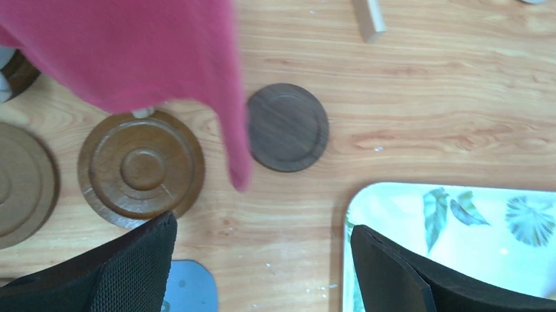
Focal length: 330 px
### For the smooth dark brown round coaster located at (x=140, y=157) to end up horizontally centred in the image, which way sideways does it need to move?
Right.

### Which way must the leaf-patterned tray located at (x=503, y=233) move to reach the smooth dark brown round coaster located at (x=140, y=157), left or right?
Left.

### In the image, is the leaf-patterned tray located at (x=503, y=233) up or down from the smooth dark brown round coaster located at (x=140, y=157)?
Down.

### Quick check: if the gripper pushes 0.21 metres straight ahead, do the fingertips stop short of the smooth dark brown round coaster located at (x=140, y=157)?
No.

